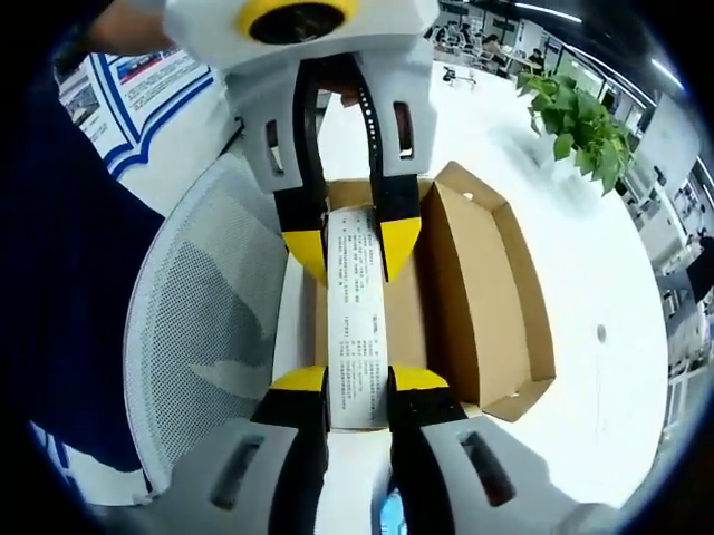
Is the spot at (214,154) less than 600 mm away from where the picture was taken? (yes/no)
=> no
Is the spot at (369,253) less than 300 mm away from where the picture was taken? (yes/no)
=> yes
Is the spot at (446,326) less than 590 mm away from where the picture was taken? (yes/no)
=> yes
Is the spot at (158,302) less than 90 mm away from where the picture was taken? (yes/no)
=> no
Is the spot at (208,418) less than 400 mm away from where the picture was taken? (yes/no)
=> yes
Is the spot at (302,235) less than 210 mm away from where the picture was taken? (yes/no)
=> yes
Guess how far the spot at (471,388) is from the lens. In mm, please.
=> 192
